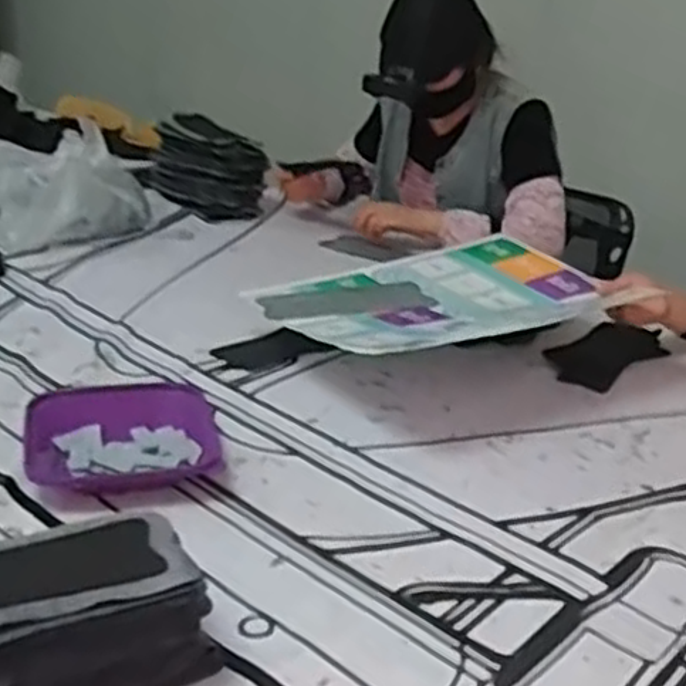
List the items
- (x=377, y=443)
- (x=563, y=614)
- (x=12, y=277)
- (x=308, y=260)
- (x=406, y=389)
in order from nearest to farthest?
(x=563, y=614)
(x=377, y=443)
(x=406, y=389)
(x=12, y=277)
(x=308, y=260)

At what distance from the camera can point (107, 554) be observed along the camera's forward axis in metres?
0.683

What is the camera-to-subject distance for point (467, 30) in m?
1.906

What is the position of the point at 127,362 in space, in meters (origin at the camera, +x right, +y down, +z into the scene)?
(-0.286, 0.027, 1.273)

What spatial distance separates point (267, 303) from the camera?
50.82 inches

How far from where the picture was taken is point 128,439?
1.064 meters

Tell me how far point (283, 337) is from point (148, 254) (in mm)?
443

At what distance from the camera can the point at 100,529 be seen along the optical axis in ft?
2.360

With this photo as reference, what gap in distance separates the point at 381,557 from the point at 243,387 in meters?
0.389

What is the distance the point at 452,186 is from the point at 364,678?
4.429 ft

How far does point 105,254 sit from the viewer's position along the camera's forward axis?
165.0cm

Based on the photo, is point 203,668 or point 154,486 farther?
point 154,486

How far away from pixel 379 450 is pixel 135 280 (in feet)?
2.080

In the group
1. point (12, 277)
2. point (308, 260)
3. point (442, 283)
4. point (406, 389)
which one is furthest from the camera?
point (308, 260)

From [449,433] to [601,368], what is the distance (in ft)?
1.095

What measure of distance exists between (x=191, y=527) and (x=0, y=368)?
0.471 m

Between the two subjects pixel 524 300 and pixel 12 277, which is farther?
pixel 12 277

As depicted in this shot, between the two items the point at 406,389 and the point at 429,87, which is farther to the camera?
the point at 429,87

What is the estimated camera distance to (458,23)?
1.879 metres

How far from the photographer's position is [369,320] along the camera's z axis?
1237mm

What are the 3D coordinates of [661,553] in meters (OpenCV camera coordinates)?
(0.315, 0.208, 0.917)

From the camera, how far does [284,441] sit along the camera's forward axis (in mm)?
1072

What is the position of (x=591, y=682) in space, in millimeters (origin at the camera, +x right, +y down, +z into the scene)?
(198, 271, 738)
